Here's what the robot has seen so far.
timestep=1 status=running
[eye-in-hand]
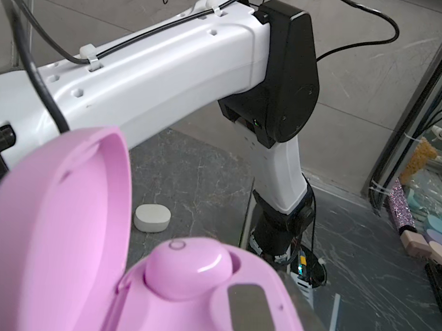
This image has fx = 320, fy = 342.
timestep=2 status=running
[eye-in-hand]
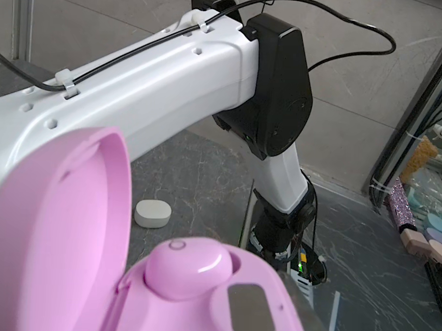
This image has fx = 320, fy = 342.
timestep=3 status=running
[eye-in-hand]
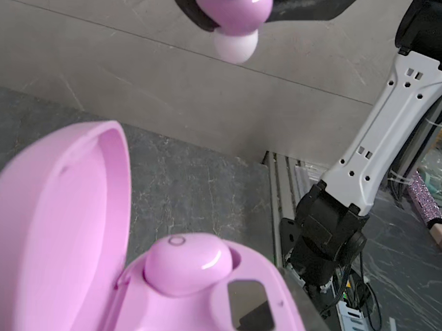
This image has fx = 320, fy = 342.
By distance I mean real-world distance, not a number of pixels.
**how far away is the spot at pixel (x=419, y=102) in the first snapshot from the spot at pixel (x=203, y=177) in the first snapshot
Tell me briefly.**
Straight line: 494 millimeters.

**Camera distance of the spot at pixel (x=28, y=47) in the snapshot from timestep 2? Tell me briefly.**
It's 875 millimeters away.

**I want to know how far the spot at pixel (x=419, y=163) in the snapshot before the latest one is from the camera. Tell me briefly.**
911 millimeters.

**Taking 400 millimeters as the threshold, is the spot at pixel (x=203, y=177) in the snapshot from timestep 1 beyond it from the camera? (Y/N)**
Y

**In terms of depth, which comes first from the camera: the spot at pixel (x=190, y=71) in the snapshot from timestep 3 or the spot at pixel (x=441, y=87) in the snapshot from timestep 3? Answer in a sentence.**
That would be the spot at pixel (x=441, y=87) in the snapshot from timestep 3.

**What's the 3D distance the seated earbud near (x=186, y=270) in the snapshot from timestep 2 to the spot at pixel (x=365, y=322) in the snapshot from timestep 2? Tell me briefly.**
About 561 millimeters, straight-line.

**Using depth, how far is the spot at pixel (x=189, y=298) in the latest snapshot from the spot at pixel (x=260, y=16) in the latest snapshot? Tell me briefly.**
Close to 64 millimeters.

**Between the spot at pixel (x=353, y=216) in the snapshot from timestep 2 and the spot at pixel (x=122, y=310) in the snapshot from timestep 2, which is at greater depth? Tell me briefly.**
the spot at pixel (x=353, y=216) in the snapshot from timestep 2

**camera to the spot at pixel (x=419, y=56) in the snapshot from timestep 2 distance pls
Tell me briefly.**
Roughly 692 millimeters.

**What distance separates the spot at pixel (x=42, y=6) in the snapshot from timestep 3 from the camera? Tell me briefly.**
659 millimeters, roughly.

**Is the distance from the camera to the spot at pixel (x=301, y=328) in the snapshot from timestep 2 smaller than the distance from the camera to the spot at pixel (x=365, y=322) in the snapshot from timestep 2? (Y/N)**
Y

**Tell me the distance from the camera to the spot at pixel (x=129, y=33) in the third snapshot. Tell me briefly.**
The depth is 674 millimeters.

